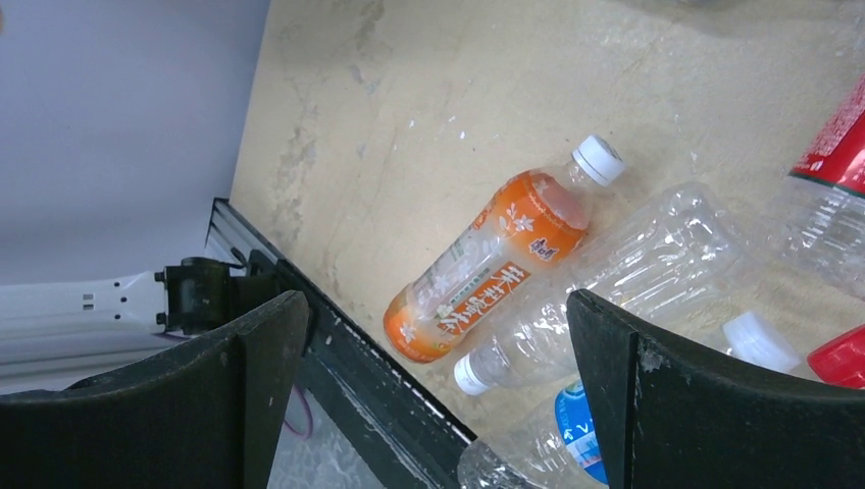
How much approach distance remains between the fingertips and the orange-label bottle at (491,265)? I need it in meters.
About 0.095 m.
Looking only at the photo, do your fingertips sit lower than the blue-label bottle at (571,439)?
No.
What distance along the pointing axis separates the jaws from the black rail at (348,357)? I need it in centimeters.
13.6 cm.
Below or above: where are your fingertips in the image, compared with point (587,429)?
In the image, the fingertips are above point (587,429).
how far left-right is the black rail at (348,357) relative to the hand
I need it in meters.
Looks like 0.102 m left.
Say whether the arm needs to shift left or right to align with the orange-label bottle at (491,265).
Going by the photo, right.
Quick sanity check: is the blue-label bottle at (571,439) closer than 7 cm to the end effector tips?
No.
